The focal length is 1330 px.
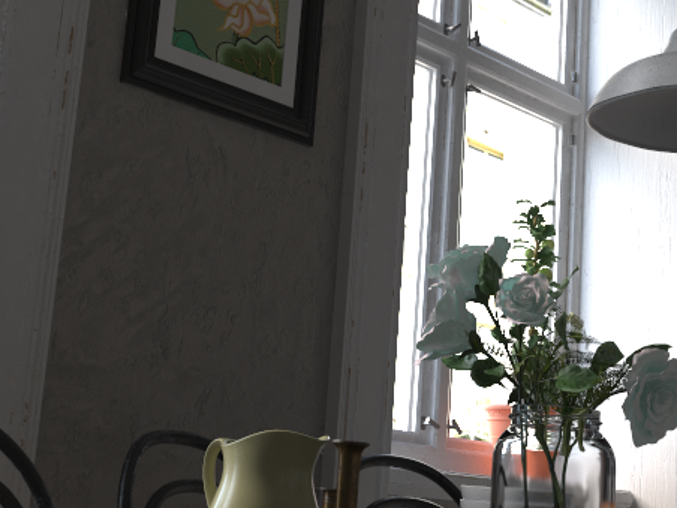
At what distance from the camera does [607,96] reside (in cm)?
206

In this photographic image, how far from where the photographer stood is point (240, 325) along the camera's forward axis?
2624mm

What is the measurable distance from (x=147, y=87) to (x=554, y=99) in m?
2.06

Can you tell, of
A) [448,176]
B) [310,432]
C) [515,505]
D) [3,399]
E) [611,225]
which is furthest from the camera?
[611,225]

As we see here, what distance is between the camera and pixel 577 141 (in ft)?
14.2

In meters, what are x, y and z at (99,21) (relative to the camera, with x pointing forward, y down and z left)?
(2.40, -0.43, 0.44)

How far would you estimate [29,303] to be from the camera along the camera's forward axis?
2.22 metres

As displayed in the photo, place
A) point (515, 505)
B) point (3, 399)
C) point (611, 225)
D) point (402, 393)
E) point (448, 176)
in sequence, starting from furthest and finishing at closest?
1. point (402, 393)
2. point (611, 225)
3. point (448, 176)
4. point (3, 399)
5. point (515, 505)

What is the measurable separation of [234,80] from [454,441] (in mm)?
1528

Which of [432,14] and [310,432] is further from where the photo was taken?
[432,14]

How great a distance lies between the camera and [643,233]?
13.6 ft

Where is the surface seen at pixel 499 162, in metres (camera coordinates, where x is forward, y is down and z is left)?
(10.32, -0.71, -1.24)

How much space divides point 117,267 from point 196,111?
369 millimetres

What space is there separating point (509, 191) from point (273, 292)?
7864 mm

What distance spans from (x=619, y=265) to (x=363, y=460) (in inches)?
71.2

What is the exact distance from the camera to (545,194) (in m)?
10.8

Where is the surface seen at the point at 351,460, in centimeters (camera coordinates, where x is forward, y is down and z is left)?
(150, 23, -1)

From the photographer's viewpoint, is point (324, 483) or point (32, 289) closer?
point (32, 289)

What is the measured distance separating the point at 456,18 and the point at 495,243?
7.97 feet

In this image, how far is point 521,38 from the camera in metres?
10.7

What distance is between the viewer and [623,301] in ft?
13.6

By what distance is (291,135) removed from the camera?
2.75 meters
